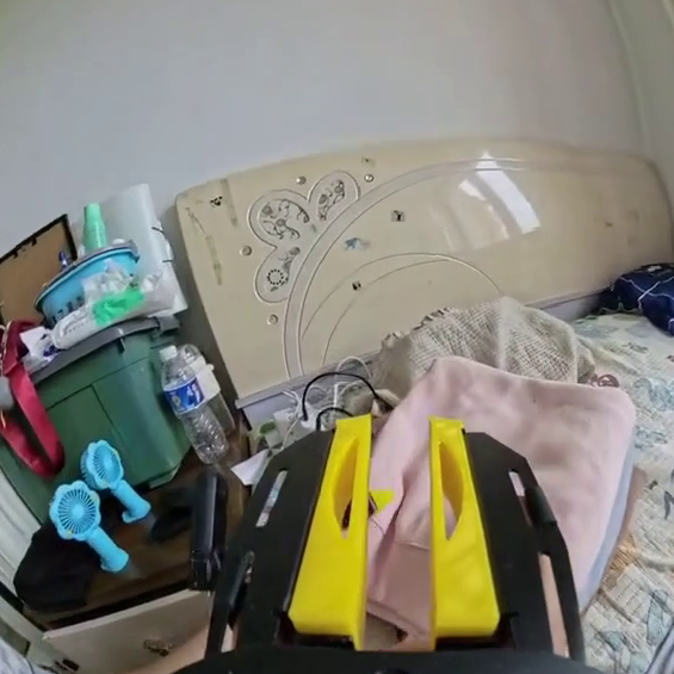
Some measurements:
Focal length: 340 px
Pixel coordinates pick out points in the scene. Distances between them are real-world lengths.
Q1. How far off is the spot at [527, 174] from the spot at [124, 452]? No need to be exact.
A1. Roughly 154 cm

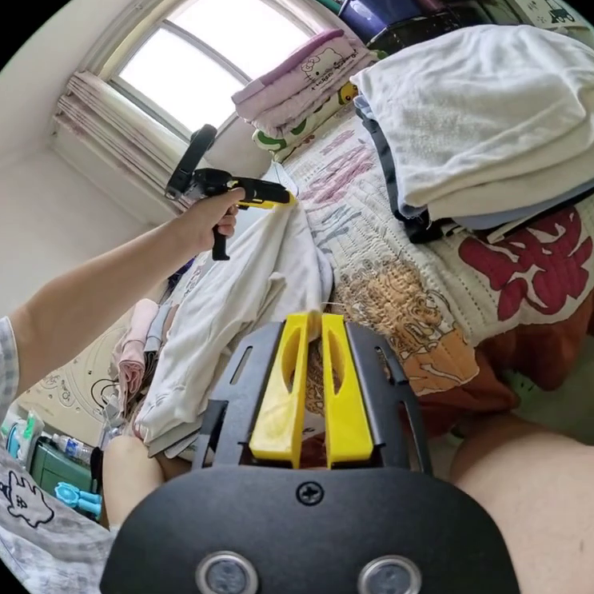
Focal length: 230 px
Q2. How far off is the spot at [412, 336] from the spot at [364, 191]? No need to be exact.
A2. Roughly 25 cm

